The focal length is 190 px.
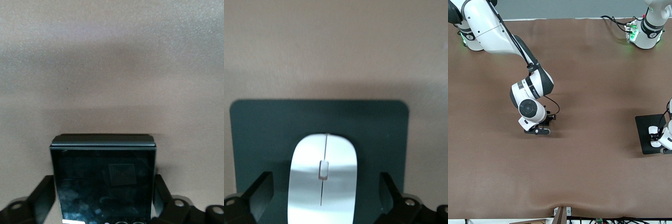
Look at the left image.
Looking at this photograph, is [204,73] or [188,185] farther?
[188,185]

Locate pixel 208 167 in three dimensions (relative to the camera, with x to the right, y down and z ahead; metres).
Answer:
(0.074, 0.043, 0.141)

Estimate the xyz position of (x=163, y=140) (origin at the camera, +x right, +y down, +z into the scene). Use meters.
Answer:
(0.037, 0.021, 0.136)

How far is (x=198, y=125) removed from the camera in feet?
0.427

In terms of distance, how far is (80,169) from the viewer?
0.128m

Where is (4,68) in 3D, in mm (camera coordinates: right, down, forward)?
(-72, -29, 125)

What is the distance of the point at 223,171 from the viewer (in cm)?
14.2

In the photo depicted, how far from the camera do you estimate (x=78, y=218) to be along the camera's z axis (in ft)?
0.468

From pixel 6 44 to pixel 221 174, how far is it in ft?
0.588

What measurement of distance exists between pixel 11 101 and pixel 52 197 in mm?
80

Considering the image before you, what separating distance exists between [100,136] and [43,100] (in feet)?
0.153

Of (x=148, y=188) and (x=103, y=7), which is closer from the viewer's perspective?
(x=103, y=7)

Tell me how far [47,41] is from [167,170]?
12.5 centimetres

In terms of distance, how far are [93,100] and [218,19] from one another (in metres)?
0.091

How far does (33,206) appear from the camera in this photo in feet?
0.380

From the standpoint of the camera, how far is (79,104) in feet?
0.427

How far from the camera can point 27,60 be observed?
0.122 metres

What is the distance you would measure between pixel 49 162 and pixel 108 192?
5.1 centimetres

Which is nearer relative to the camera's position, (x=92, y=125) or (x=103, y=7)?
(x=103, y=7)

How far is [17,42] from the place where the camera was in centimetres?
11.9

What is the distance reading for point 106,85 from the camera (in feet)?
0.410
